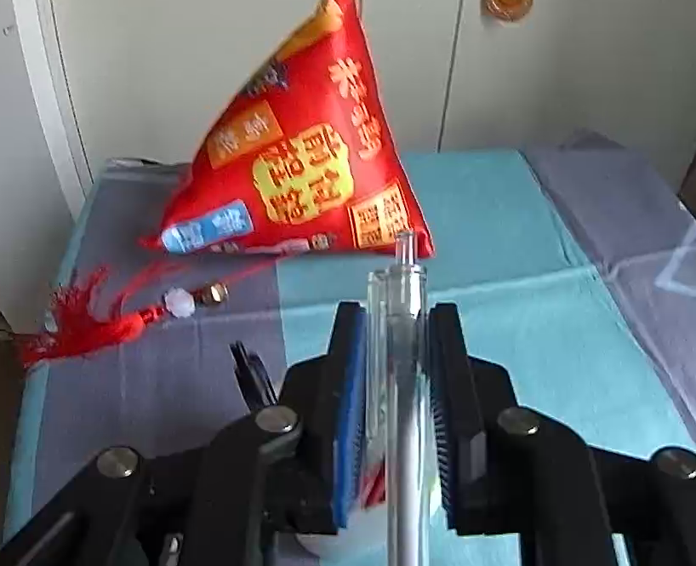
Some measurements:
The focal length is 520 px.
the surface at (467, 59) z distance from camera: 63.8 cm
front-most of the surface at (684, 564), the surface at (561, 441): The surface at (684, 564)
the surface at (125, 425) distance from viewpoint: 29.9 cm
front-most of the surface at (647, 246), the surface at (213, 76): The surface at (647, 246)
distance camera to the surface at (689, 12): 60.1 cm
